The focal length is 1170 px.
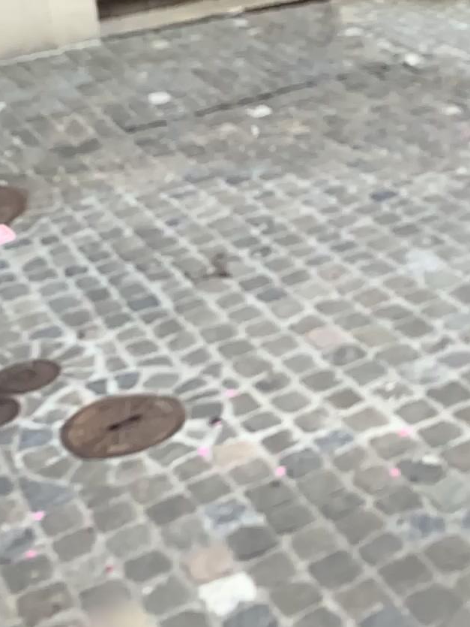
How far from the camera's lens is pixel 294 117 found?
185 inches

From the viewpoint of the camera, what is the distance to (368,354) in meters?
2.93

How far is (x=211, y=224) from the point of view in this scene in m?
3.84

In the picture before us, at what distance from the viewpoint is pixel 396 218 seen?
12.0 feet

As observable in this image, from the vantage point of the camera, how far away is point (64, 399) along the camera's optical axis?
117 inches

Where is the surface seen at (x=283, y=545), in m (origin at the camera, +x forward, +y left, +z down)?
(2.32, -0.10, 0.45)

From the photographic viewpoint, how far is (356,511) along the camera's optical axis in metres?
2.38

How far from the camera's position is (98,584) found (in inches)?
90.4

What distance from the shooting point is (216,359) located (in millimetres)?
3026

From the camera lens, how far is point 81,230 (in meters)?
3.96
